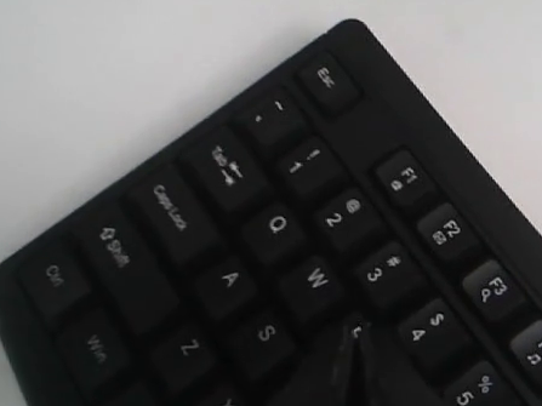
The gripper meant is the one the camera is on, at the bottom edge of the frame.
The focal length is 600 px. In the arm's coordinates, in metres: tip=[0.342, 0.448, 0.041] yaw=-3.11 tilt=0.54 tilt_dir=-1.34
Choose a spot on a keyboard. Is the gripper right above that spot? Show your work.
Keyboard: pixel (325, 201)
Where the gripper would land: (370, 382)
Error right in the picture ≈ -0.011 m
Error up in the picture ≈ 0.049 m
Picture right, in the arm's axes = (cos(yaw), sin(yaw)) = (cos(-3.11), sin(-3.11)) = (-1.000, -0.032)
Picture up, in the arm's axes = (-sin(yaw), cos(yaw)) = (0.032, -1.000)
Move = error right × picture right + error up × picture up = -0.011 × (-1.000, -0.032) + 0.049 × (0.032, -1.000) = (0.013, -0.049) m
Target = tip + move = (0.342, 0.448) + (0.013, -0.049) = (0.355, 0.399) m
Length of the move = √(0.013² + (-0.049)²) = 0.051 m
Lined up (within 0.02 m)? 0.051 ≥ 0.02, so no
